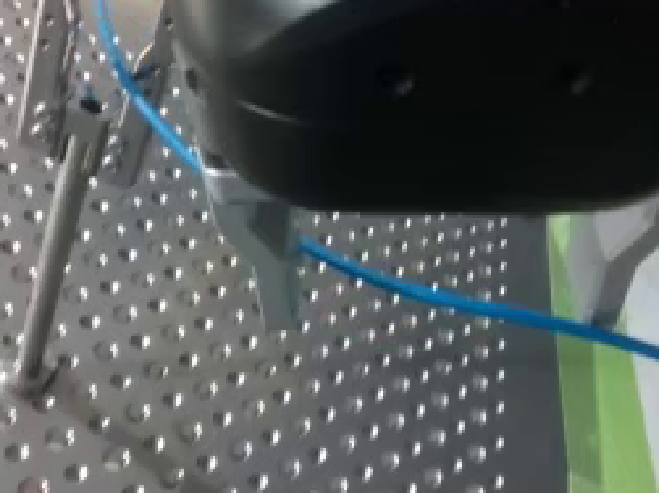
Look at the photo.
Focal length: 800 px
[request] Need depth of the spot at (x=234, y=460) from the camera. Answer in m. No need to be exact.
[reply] The depth is 0.30 metres.
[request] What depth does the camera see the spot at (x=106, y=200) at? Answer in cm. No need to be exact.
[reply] Estimated at 36 centimetres.
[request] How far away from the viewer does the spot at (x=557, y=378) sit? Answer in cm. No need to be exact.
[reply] Maybe 39 centimetres.
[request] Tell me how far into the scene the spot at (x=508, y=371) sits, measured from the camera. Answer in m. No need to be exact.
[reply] Roughly 0.38 metres from the viewpoint.
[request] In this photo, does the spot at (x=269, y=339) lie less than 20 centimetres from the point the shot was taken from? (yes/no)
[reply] no
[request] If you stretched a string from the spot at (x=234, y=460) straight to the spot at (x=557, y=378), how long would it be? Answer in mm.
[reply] 179 millimetres
